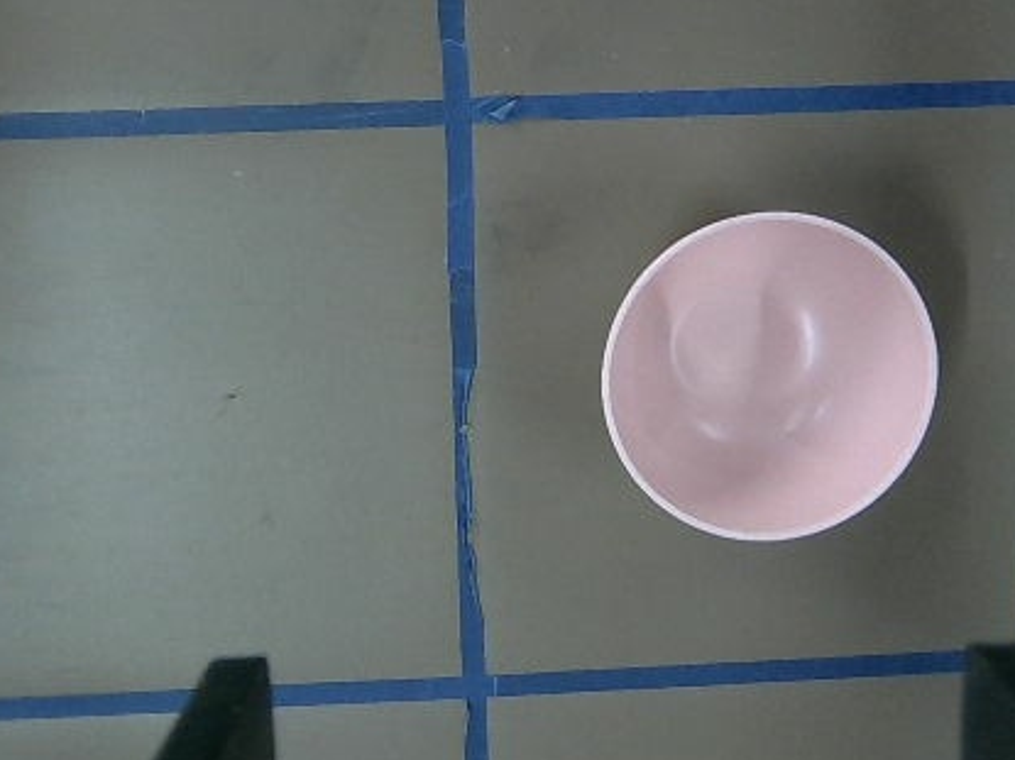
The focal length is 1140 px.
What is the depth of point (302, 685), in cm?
47.1
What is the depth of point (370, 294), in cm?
44.4
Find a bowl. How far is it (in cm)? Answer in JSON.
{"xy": [774, 353], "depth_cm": 44.9}
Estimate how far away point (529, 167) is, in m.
0.438
